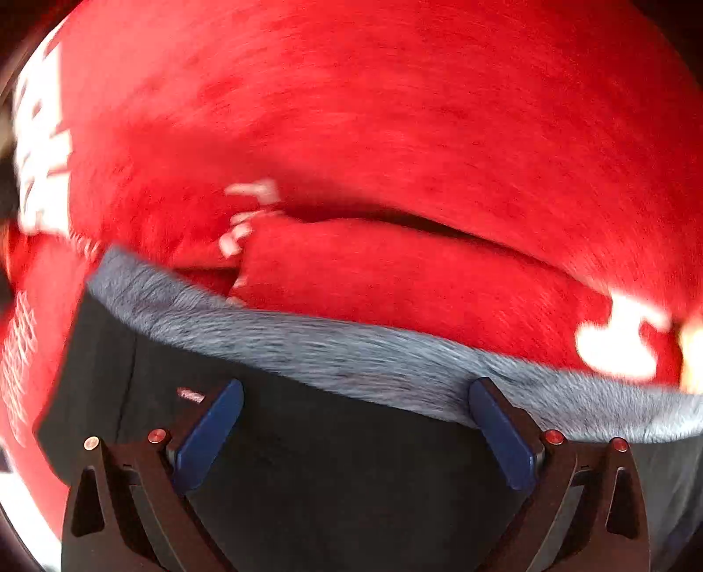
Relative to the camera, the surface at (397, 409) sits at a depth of 10.2 centimeters.
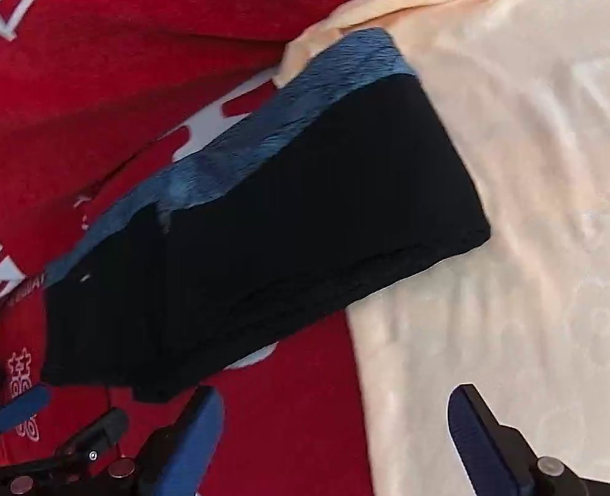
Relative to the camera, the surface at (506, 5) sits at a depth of 22.2 centimeters.
